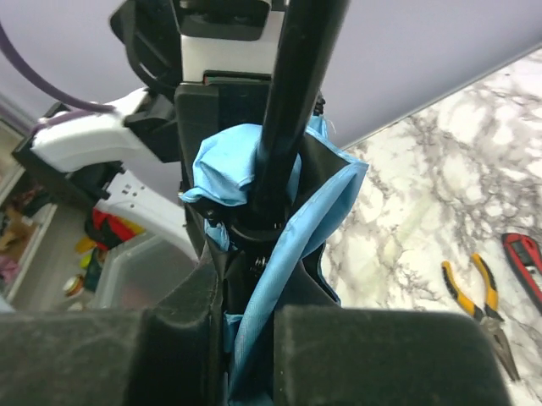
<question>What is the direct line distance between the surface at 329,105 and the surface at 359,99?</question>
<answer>The segment joining the surface at 329,105 and the surface at 359,99 has a length of 6.8 centimeters.</answer>
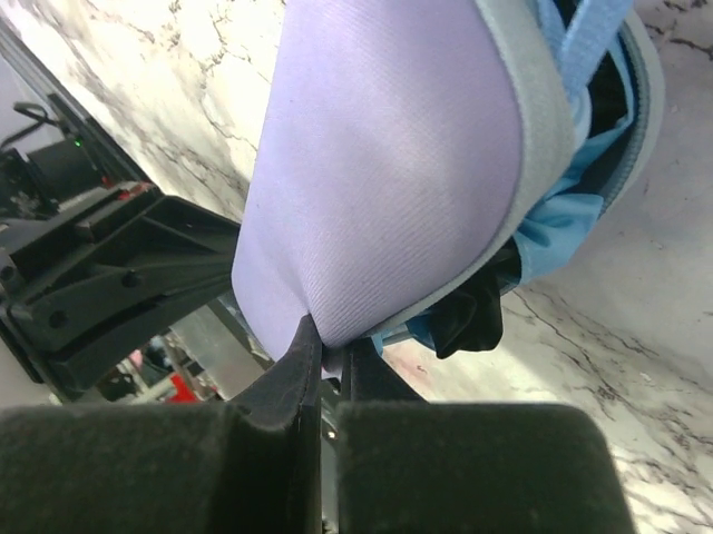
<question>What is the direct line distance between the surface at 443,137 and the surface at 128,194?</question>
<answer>The segment joining the surface at 443,137 and the surface at 128,194 has a length of 20.9 centimeters.</answer>
